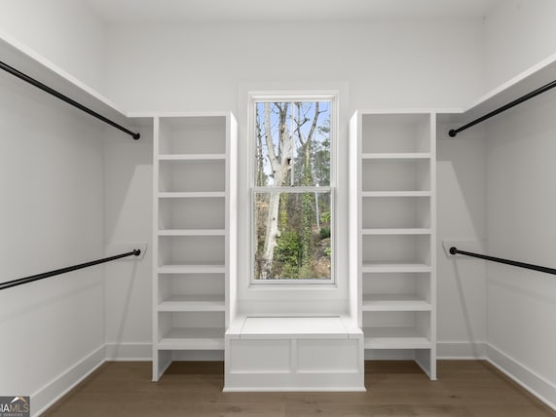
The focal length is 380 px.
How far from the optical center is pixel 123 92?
10.5 ft

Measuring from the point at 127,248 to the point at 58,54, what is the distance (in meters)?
1.51

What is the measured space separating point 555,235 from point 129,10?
3.42 m

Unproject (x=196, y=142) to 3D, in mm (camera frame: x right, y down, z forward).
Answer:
(-673, -541, 3133)

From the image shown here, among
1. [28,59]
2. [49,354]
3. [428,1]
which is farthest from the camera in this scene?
[428,1]

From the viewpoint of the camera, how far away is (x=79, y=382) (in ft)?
8.96

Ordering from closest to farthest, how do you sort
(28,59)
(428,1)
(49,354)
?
(28,59), (49,354), (428,1)

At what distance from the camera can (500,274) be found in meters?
2.94

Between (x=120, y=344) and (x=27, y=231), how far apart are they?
138cm

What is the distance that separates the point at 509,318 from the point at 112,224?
319cm

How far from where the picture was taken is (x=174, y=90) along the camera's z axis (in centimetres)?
318

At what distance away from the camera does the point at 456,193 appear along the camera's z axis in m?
3.14

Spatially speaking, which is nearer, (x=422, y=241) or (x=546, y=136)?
(x=546, y=136)

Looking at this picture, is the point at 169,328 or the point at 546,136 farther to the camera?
the point at 169,328

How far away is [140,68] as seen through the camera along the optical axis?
10.5 ft

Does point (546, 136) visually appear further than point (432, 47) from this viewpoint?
No

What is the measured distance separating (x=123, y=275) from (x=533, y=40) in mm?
3511

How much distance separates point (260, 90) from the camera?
10.3ft

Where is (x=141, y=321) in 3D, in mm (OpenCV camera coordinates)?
(-1132, 933, 3165)

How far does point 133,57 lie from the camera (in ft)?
10.5

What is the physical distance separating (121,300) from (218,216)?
107cm

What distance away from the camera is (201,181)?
314 centimetres

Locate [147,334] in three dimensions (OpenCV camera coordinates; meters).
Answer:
(-1.08, 1.05, 3.16)
